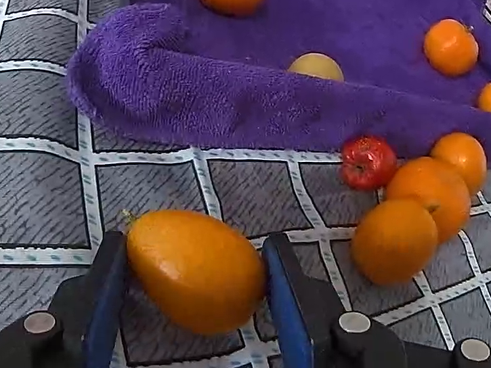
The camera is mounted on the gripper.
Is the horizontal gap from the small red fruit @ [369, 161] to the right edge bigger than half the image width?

No

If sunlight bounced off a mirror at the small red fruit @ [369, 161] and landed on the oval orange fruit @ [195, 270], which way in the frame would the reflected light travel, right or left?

Left

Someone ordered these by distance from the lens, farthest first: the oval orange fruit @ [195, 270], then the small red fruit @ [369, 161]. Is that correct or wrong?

Wrong

